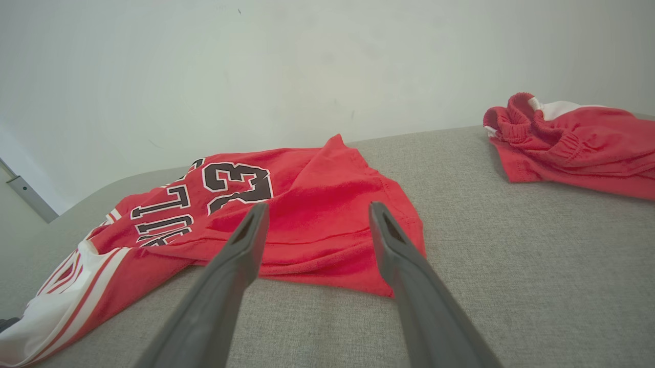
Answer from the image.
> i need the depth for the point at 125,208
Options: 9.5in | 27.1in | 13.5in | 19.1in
13.5in
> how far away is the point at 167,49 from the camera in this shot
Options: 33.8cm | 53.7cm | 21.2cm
53.7cm
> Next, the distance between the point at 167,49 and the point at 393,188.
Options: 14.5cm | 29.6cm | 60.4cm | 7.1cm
60.4cm
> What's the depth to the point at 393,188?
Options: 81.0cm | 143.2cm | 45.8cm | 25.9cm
25.9cm
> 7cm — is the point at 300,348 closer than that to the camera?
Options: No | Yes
No
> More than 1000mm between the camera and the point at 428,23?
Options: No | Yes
No
